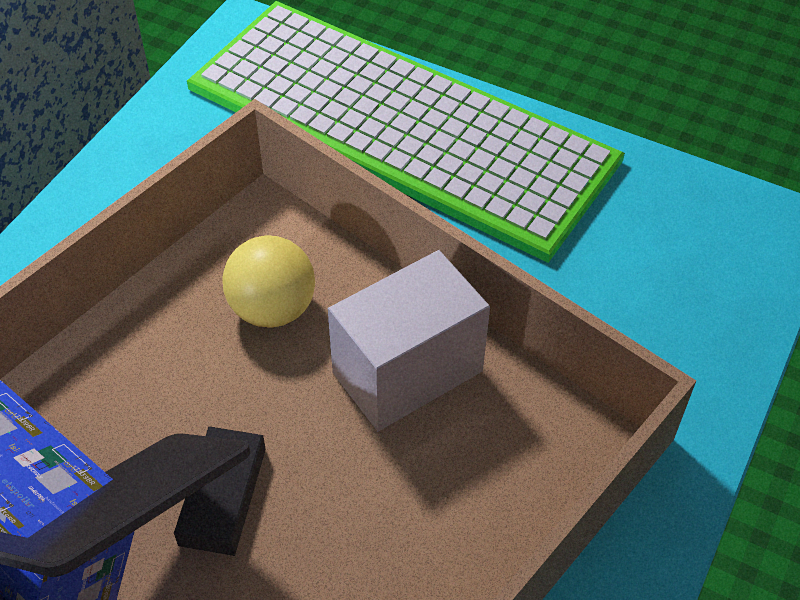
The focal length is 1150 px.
Would you say the ball at <268, 281> is behind the keyboard at <416, 127>, depth-wise, from the camera's view? Return a boolean.
Answer:
False
Would you say the box at <408, 339> is behind the point at <181, 37>, depth-wise, from the camera's view? Return a boolean.
Answer:
False
Would you say the block at <221, 501> is behind the point at <322, 2>, depth-wise, from the camera's view? Return a boolean.
Answer:
False
Would you say the point at <254, 572> is behind the point at <3, 93>, depth-wise, from the camera's view? Return a boolean.
Answer:
False
Distance from the point at <322, 2> to the block at <221, 501>? (Unit: cm)
Answer:
A straight line from the block at <221, 501> to the point at <322, 2> would be 176.6 centimetres long.
The point at <557, 488> — depth? (Unit: cm)
Answer:
The camera is separated from the point at <557, 488> by 77.1 centimetres.
Estimate the distance from the camera to the point at <397, 344>. (Unit: cm)
Answer:
From the viewpoint of this photo, the point at <397, 344> is 74.5 centimetres away.
Tell me the distance from the viewpoint to the point at <326, 579>. (Unit: cm)
Answer:
Measured from the camera, the point at <326, 579> is 73.2 centimetres away.
